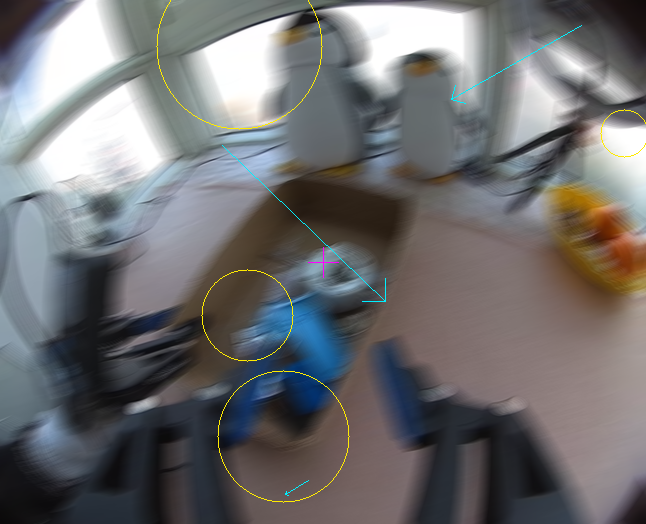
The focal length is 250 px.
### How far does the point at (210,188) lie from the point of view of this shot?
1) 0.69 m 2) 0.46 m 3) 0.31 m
2) 0.46 m

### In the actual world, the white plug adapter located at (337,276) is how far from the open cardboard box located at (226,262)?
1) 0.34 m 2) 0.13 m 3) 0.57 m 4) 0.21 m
2) 0.13 m

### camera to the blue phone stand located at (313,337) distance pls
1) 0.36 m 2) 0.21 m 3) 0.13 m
2) 0.21 m

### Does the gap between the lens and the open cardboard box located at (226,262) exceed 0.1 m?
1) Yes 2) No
1) Yes

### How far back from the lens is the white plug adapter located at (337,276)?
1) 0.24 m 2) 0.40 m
1) 0.24 m

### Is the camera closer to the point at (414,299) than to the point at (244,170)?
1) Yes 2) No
1) Yes

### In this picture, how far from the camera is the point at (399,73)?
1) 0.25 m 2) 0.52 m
1) 0.25 m

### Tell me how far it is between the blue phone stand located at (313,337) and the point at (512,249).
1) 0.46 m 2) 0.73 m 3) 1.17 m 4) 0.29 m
4) 0.29 m

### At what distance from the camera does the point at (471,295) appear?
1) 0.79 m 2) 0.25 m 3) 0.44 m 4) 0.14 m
2) 0.25 m

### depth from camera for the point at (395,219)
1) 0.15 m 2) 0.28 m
2) 0.28 m

